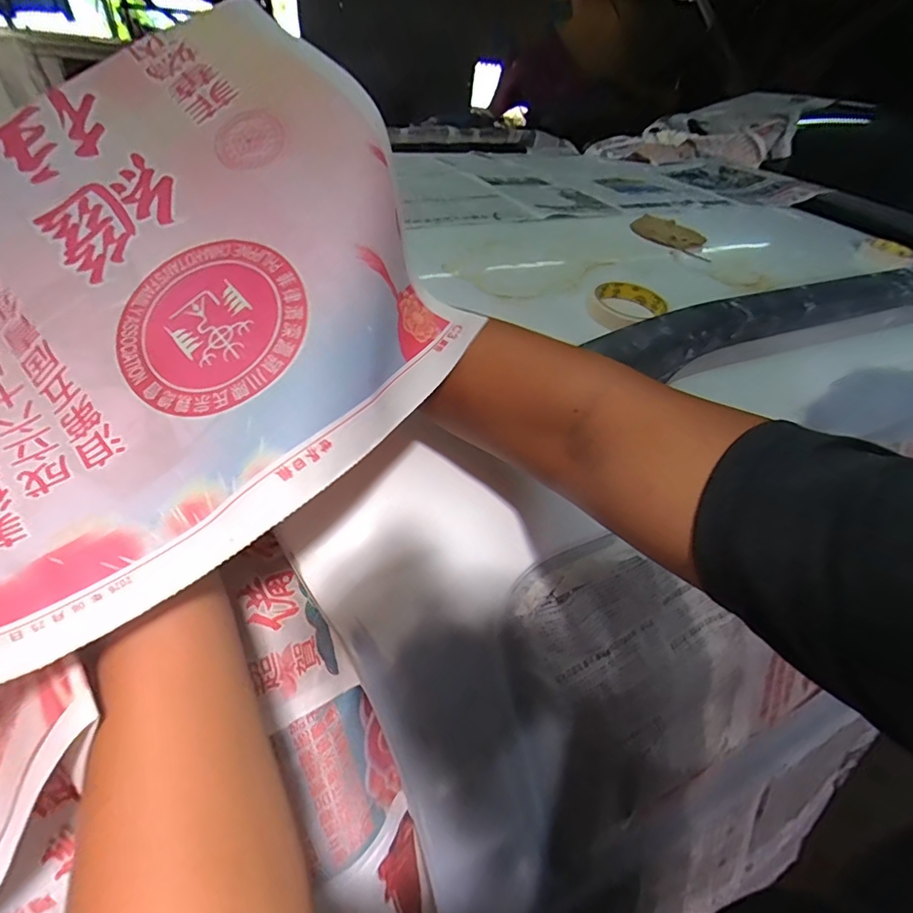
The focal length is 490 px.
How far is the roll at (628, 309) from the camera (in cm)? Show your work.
Endpoints: (591, 315), (658, 294)
Actual span ≈ 7.9 cm
Span in pixels = √((658 - 591)² + (315 - 294)²) = 70 px
Distance from the camera = focal length × actual span / span in pixels = 490 × 7.9 / 70 = 55.3 cm
